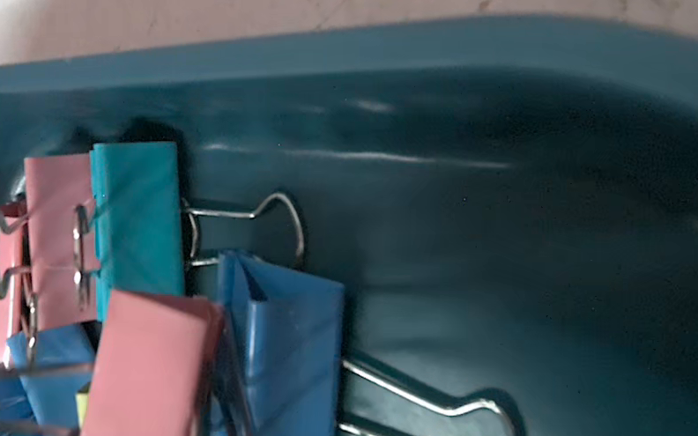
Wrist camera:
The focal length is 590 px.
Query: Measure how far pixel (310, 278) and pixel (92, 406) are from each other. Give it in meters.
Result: 0.057 meters
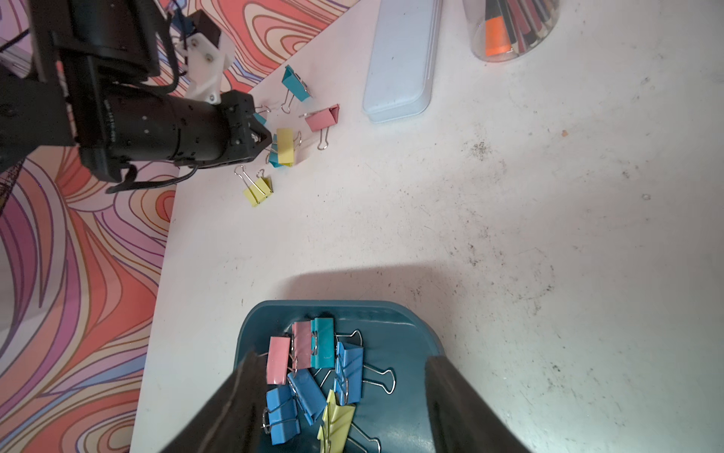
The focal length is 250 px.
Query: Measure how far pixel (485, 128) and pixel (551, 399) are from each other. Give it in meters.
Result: 0.245 meters
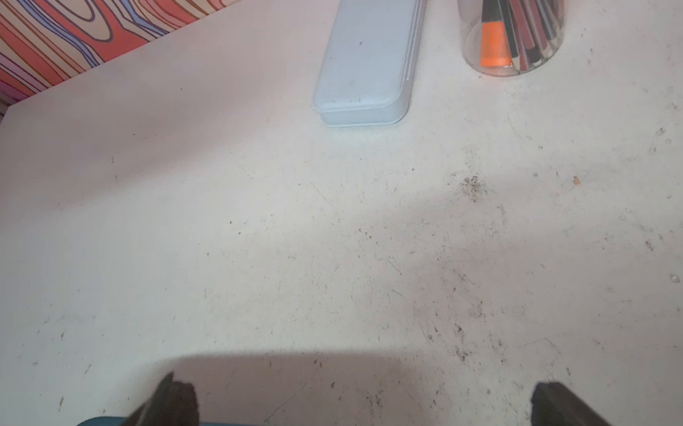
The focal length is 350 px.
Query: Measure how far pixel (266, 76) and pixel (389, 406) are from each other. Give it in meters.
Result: 0.353 meters
